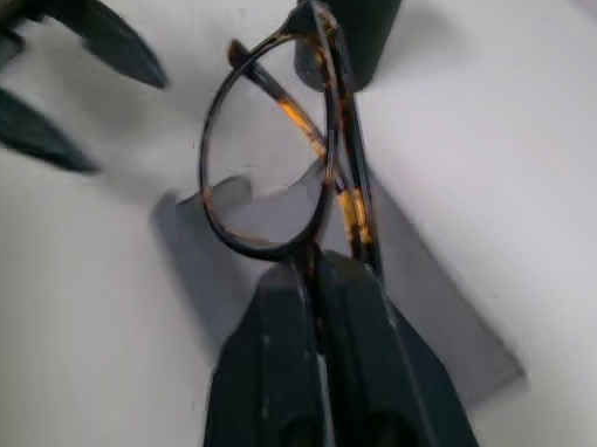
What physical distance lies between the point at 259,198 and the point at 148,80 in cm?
8.4

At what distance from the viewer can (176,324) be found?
0.694 ft

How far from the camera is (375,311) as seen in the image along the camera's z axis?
0.070 meters

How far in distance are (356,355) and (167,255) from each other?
18.4 centimetres

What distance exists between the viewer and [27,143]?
17.4 centimetres

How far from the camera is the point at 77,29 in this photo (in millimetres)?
224

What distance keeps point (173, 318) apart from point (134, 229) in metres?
0.056

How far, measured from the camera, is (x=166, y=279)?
8.83 inches

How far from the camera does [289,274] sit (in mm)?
82

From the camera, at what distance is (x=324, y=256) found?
0.090 meters

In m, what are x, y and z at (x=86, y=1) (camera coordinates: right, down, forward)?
(-0.101, -0.106, 0.216)

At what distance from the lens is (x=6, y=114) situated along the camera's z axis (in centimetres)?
17.2

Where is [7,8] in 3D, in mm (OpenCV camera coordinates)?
(-127, -94, 195)

